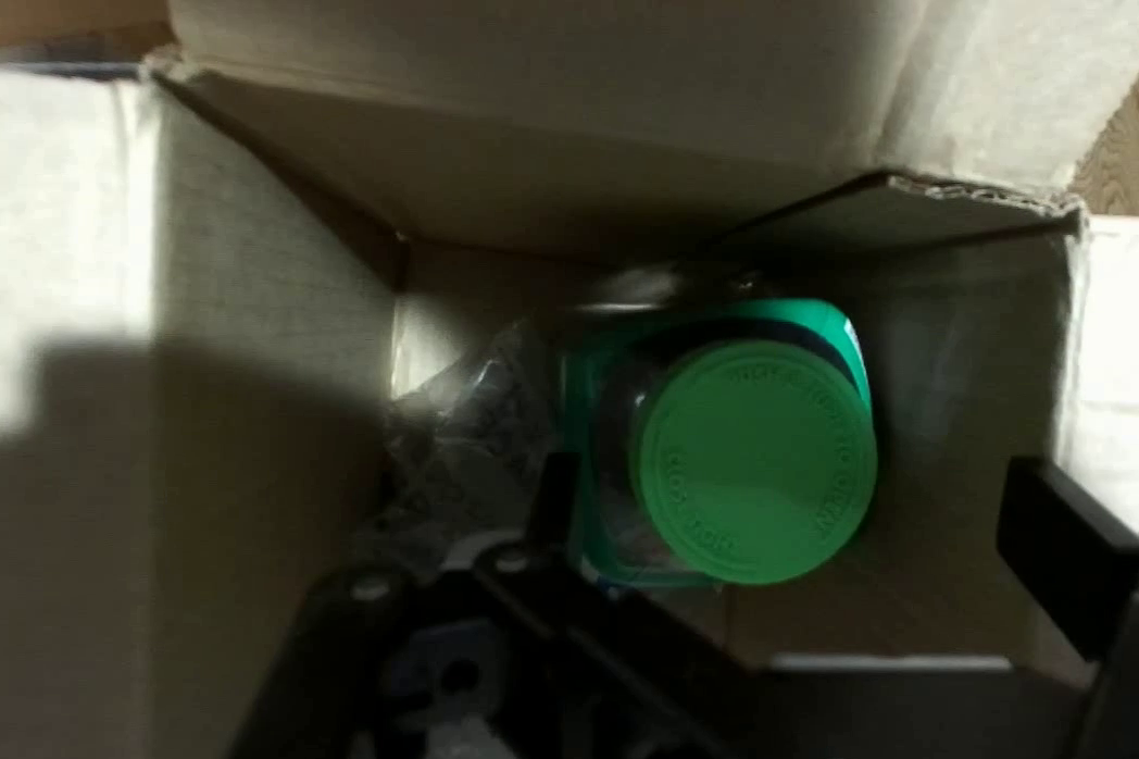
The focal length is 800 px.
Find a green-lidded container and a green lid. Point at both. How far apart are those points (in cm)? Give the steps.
Green-lidded container: at (718, 433), depth ≈ 18.3 cm
Green lid: at (752, 463), depth ≈ 18.6 cm
Offset in the image plane ≈ 1.1 cm
Depth offset = 18.6 - 18.3 = 0.3 cm
Distance = √(offset in the image plane² + depth offset²) = √(1.1² + 0.3²) = 1.1 cm
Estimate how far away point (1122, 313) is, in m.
0.15
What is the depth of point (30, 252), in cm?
13.4
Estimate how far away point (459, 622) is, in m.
0.11
